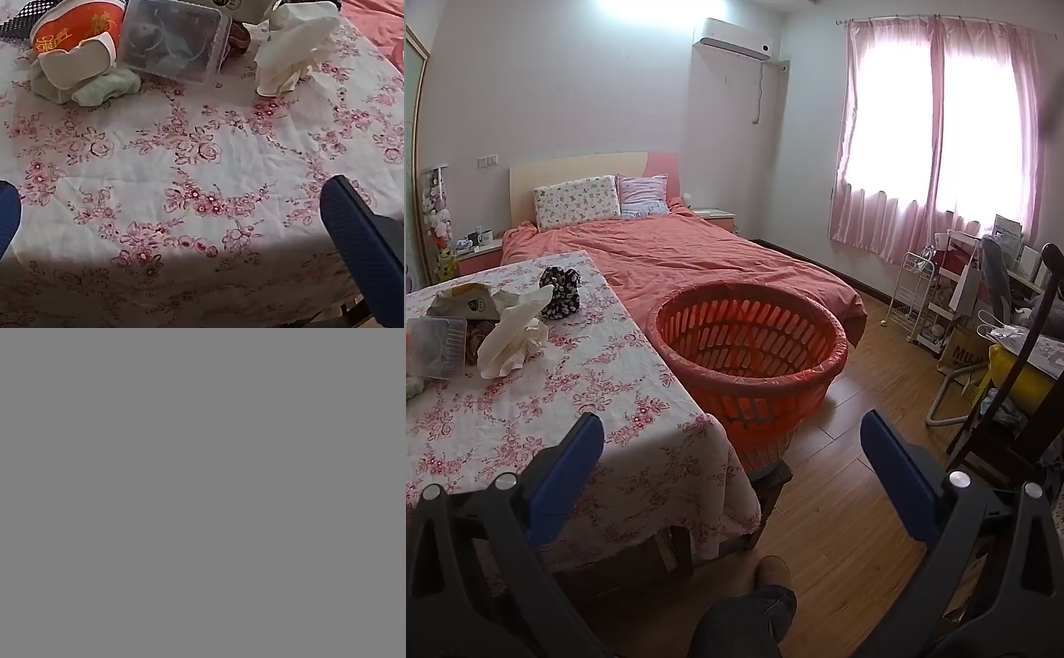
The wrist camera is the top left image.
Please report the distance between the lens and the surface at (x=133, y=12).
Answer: 27.6 cm
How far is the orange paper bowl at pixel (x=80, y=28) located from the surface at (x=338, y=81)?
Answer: 25.0 cm
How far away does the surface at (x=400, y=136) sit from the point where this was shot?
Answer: 29.0 cm
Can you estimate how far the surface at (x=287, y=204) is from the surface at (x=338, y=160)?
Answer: 6.2 cm
